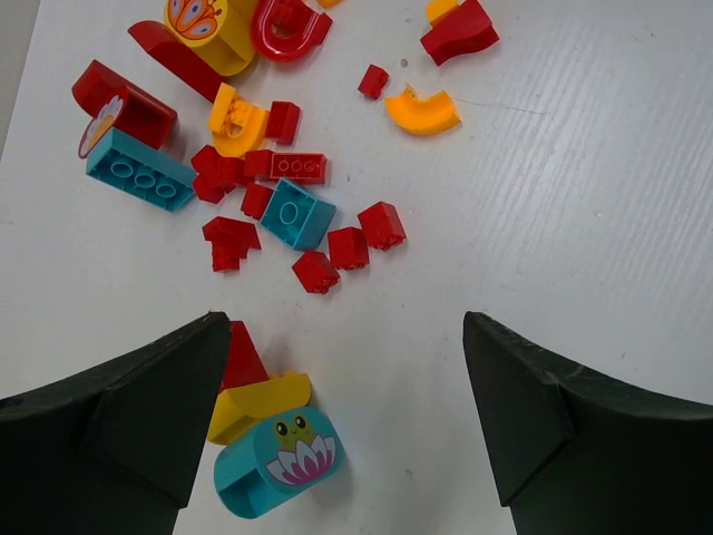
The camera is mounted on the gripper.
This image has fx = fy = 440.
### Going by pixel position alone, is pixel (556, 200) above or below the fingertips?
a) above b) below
a)

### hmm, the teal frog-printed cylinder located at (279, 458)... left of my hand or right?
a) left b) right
a)

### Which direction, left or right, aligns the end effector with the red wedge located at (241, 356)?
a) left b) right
a)

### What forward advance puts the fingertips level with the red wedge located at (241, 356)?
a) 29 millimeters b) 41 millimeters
a)

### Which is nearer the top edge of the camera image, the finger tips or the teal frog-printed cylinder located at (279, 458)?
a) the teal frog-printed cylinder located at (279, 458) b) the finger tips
b)

